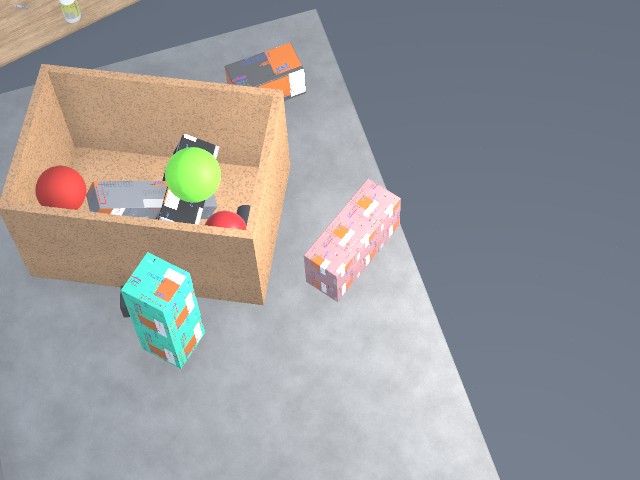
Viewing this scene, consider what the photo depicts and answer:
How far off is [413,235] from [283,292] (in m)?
1.068

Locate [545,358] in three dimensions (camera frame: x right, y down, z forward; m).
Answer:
(0.501, 0.263, 3.017)

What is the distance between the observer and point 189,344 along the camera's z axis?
2075 millimetres

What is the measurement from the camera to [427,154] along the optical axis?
328.0 centimetres

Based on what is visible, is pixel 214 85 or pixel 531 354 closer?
pixel 214 85

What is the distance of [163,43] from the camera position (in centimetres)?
346.4

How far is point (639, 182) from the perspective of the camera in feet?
10.574

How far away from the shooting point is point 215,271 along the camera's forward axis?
6.752 feet

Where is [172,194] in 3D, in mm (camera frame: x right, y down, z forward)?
(-225, -69, 2069)

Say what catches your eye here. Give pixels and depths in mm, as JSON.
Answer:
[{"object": "box", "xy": [352, 240], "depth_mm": 2085}]

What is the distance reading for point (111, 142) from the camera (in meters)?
2.258

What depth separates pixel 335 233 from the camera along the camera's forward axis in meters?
2.092

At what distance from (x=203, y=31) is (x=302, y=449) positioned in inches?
67.11

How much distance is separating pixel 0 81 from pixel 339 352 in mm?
1672

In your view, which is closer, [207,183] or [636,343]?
[207,183]

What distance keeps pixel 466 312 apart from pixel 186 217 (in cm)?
116.7

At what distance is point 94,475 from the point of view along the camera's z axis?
6.613ft

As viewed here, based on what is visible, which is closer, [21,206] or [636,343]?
[21,206]
